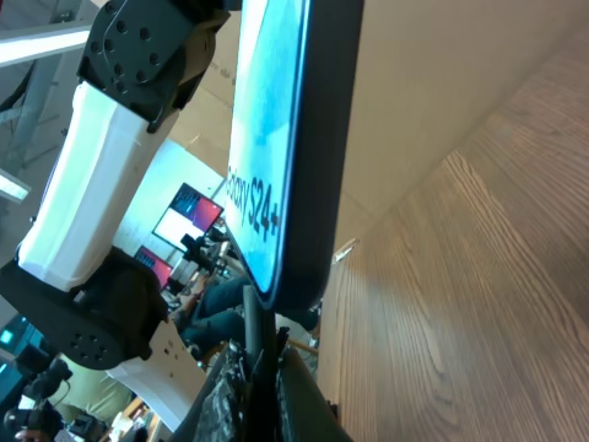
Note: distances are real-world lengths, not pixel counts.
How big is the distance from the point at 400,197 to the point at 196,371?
2.065ft

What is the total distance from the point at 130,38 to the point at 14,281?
22.4 cm

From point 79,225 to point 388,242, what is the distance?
63.8 cm

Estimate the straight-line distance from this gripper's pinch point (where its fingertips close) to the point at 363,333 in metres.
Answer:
0.633

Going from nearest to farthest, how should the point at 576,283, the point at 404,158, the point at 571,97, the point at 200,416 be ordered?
1. the point at 200,416
2. the point at 576,283
3. the point at 571,97
4. the point at 404,158

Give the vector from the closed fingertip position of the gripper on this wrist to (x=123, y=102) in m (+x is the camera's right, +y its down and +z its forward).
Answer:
(-0.106, -0.111, 0.157)

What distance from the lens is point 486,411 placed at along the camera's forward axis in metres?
0.418

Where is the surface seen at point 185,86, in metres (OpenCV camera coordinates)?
(-0.077, -0.096, 0.278)

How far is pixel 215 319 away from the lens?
83.52 inches

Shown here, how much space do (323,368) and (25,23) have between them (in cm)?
376.0

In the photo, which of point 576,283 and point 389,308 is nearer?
point 576,283

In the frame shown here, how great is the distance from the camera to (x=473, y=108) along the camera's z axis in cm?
81.0

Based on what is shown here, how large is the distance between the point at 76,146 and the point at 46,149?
462.2cm

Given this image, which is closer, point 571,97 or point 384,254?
point 571,97

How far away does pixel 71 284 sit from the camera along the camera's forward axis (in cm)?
32.5

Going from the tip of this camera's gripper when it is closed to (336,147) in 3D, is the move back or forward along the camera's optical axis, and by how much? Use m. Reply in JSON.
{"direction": "back", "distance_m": 0.041}

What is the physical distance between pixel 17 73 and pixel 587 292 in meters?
4.241

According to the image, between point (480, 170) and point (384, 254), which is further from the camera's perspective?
point (384, 254)

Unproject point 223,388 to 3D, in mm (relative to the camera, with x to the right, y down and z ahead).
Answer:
(-12, 29, 68)

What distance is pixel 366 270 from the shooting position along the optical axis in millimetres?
833

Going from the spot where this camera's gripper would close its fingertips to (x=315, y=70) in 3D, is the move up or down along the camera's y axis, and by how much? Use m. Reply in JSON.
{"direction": "up", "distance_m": 0.055}

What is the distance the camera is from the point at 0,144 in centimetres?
373.6

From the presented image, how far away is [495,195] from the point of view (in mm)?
627

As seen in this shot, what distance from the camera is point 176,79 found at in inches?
9.60

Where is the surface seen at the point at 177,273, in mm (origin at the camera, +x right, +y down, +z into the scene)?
(-876, 388, 2925)

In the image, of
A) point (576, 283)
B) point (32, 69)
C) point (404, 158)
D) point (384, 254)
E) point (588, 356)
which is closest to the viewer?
point (588, 356)

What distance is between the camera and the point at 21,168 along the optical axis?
400.3 centimetres
